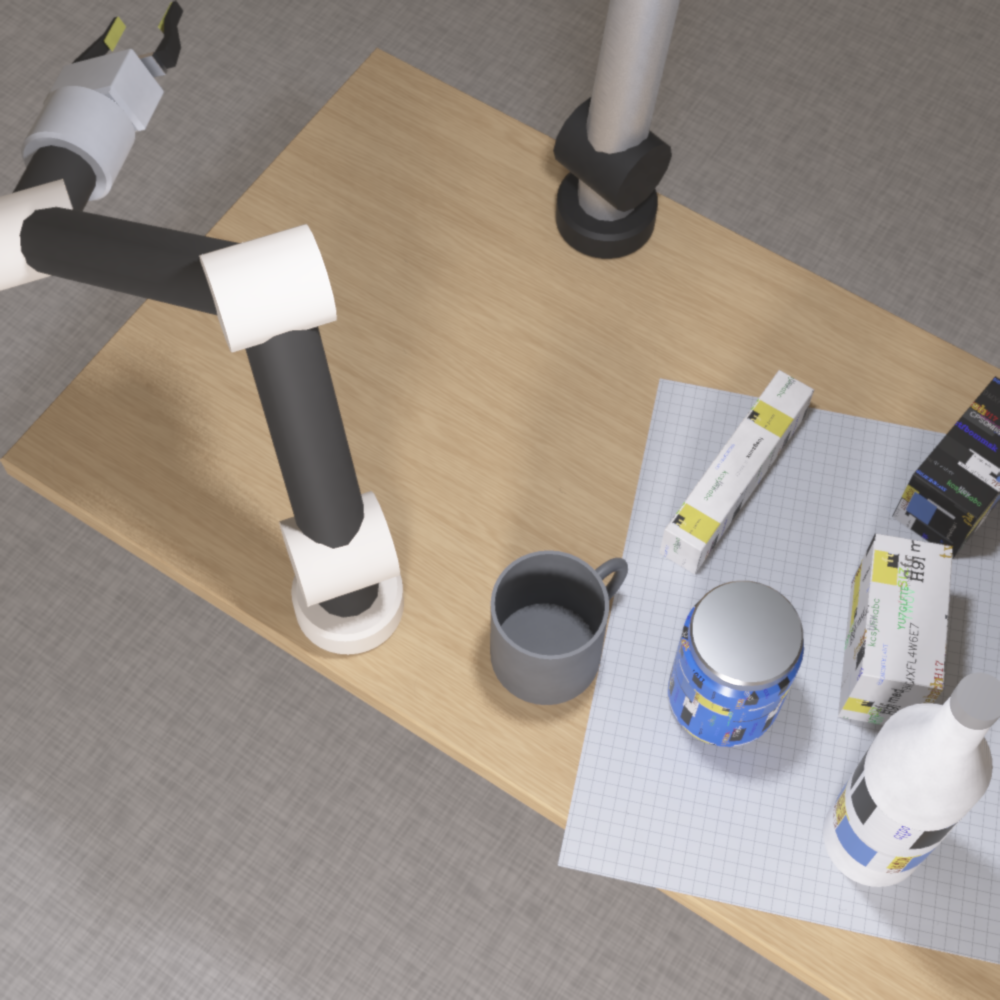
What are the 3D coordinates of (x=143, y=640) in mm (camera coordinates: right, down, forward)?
(-441, 174, 2006)

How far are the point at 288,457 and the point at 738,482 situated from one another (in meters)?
0.384

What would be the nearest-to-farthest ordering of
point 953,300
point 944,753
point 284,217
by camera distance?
point 944,753, point 284,217, point 953,300

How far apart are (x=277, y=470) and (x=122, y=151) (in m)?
0.287

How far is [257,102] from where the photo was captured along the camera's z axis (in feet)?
7.880

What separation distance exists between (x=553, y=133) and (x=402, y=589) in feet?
4.154

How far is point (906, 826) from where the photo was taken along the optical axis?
1.073 meters

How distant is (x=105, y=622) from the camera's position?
201.7 cm

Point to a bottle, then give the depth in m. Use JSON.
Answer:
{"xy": [914, 784], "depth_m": 1.032}

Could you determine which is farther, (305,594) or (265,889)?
(265,889)

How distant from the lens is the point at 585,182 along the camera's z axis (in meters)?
1.402

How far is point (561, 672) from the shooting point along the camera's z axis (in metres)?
1.211

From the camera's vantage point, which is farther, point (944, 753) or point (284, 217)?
point (284, 217)

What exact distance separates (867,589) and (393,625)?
368 mm

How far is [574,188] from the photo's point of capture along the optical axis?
1459 mm

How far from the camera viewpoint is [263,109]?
2.396 m

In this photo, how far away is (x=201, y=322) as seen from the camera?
1432mm

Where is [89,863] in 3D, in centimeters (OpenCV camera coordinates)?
(-47.6, 42.1, 187.8)
